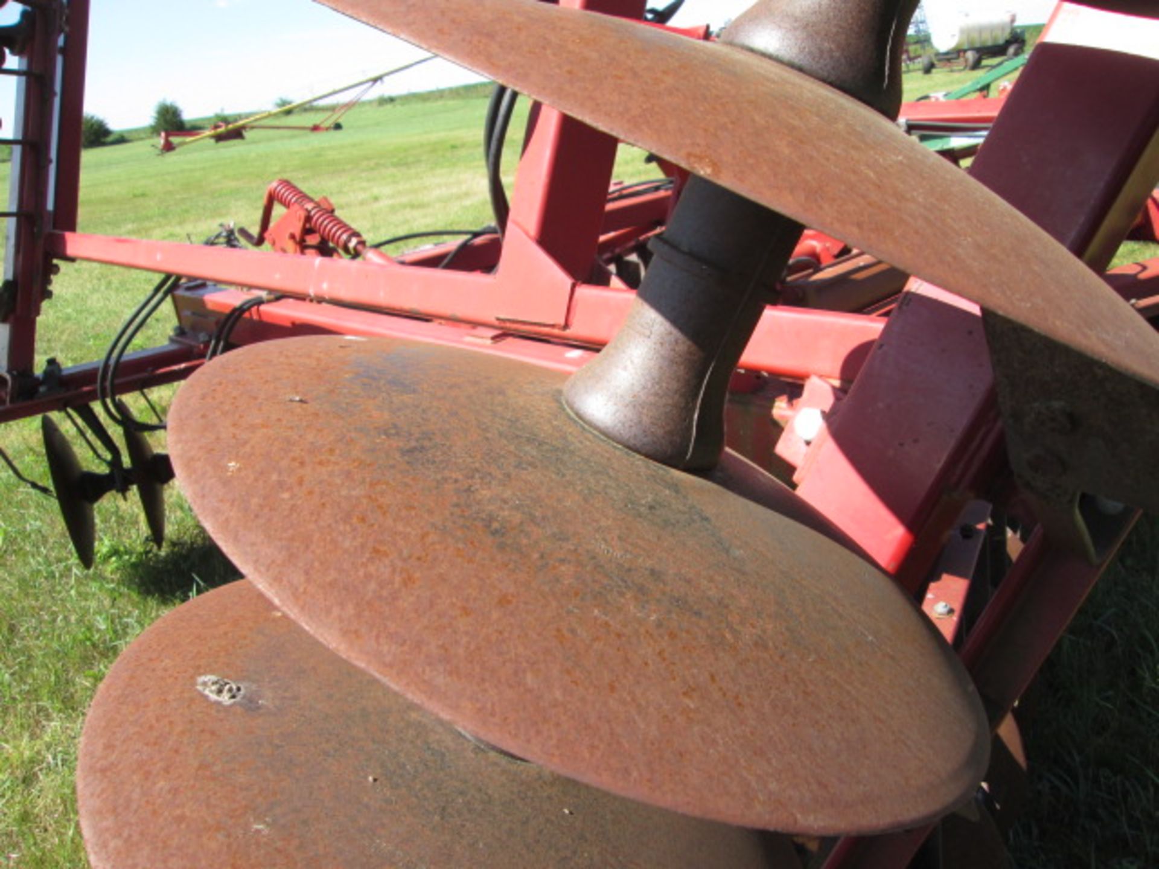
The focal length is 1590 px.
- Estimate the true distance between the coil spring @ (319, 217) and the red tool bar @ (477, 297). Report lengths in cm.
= 150.9
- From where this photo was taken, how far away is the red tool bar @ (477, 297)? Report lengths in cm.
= 315.2
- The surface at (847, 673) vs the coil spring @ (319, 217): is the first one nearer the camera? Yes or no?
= yes
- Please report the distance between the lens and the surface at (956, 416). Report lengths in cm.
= 253.5
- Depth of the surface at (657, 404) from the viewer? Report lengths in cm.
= 233.3
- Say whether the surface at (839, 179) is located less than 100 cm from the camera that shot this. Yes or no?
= no
